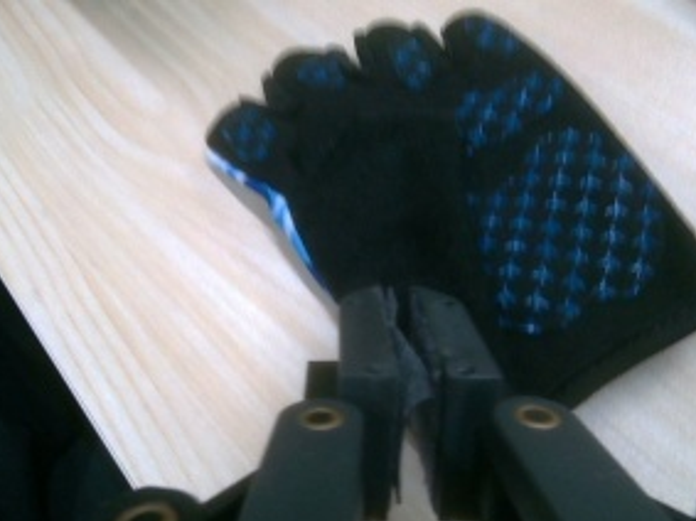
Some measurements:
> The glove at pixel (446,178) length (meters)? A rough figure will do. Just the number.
0.11
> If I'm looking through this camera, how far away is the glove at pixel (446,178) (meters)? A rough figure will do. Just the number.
0.13
